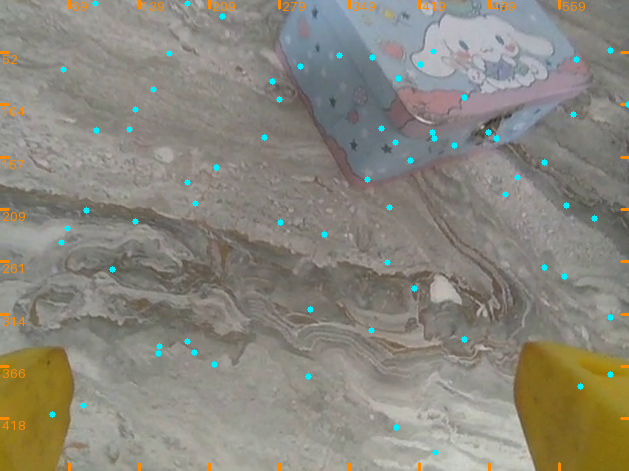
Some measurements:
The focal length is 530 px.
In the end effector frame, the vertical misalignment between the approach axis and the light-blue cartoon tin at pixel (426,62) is 3 mm up.
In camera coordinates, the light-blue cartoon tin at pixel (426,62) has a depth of 292 mm.
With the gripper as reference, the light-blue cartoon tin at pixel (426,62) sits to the right.
